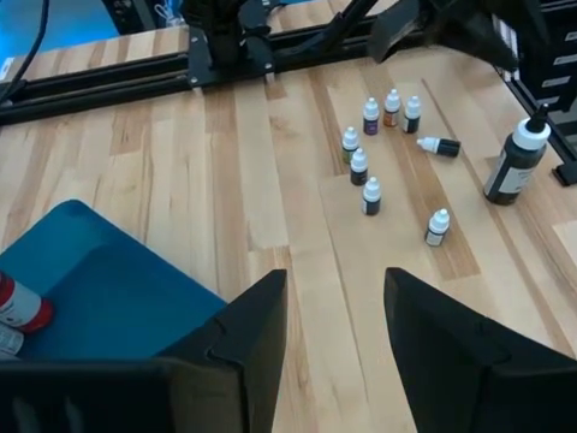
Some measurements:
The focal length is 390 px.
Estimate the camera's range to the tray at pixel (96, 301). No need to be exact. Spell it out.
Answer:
forty centimetres
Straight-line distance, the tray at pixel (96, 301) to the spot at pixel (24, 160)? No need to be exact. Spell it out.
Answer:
twenty-seven centimetres
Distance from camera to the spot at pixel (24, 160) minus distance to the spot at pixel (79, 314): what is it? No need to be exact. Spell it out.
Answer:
fifteen centimetres
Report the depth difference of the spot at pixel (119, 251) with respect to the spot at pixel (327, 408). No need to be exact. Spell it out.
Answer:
eleven centimetres
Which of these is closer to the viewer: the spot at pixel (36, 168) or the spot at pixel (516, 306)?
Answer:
the spot at pixel (516, 306)
